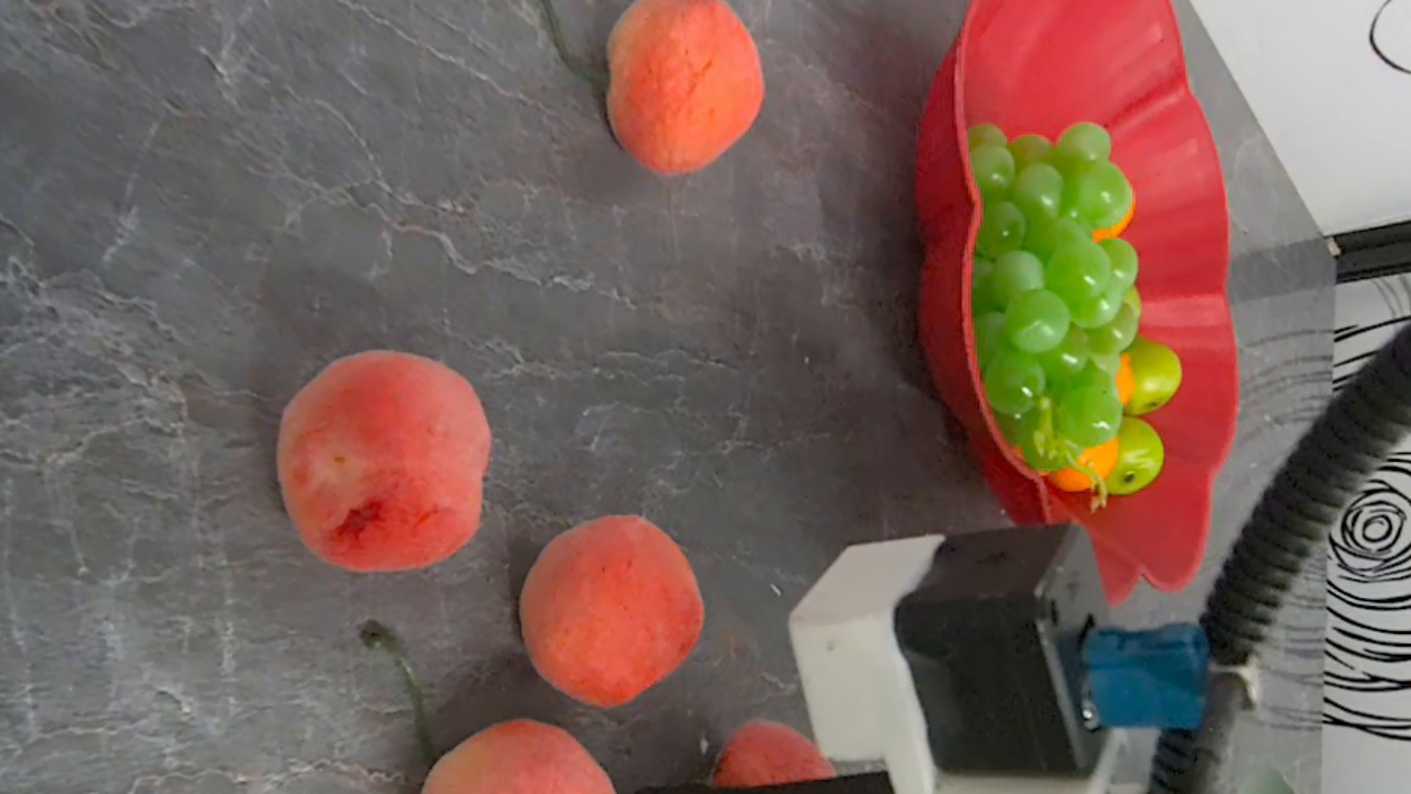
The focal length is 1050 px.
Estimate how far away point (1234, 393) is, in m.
0.48
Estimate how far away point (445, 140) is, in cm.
25.1
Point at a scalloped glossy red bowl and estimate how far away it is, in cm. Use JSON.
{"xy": [1065, 50], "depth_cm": 44.2}
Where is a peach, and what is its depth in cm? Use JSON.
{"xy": [387, 422], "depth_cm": 19.8}
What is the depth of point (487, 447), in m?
0.22
